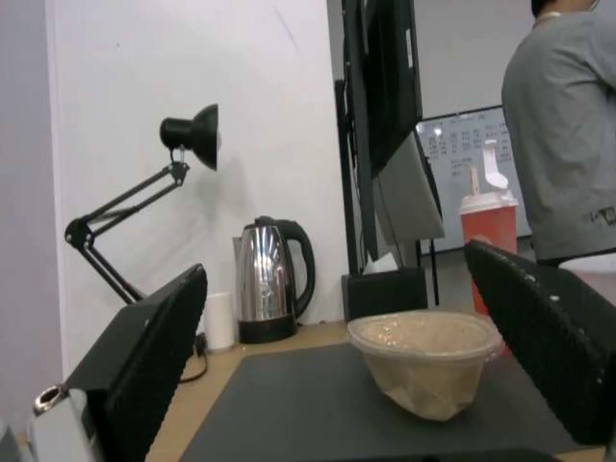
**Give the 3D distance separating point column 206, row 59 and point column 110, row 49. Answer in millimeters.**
The real-world distance between point column 206, row 59 and point column 110, row 49 is approximately 298 millimeters.

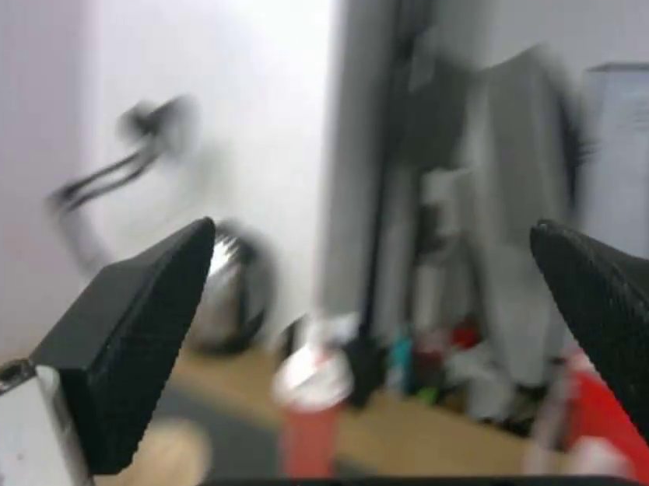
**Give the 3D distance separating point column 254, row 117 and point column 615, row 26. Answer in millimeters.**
The real-world distance between point column 254, row 117 and point column 615, row 26 is approximately 2563 millimeters.

